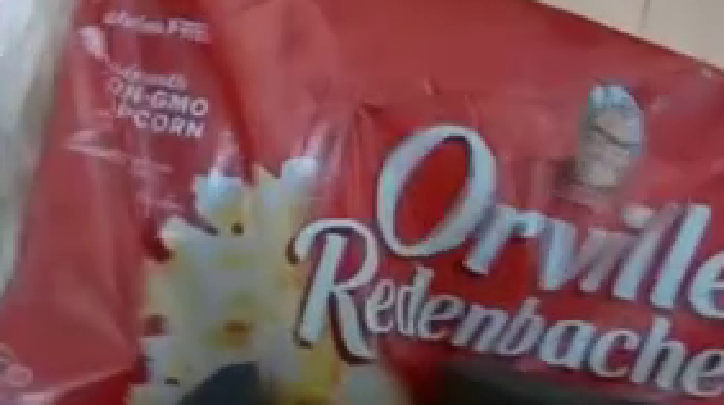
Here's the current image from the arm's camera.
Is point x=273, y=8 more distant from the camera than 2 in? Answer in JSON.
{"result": true}
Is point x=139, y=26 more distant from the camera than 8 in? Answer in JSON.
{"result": false}
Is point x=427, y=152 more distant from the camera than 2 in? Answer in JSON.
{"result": true}
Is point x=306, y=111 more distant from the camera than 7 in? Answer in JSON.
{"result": false}
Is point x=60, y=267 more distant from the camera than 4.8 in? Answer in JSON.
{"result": false}
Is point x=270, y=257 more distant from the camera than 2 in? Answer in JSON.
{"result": true}
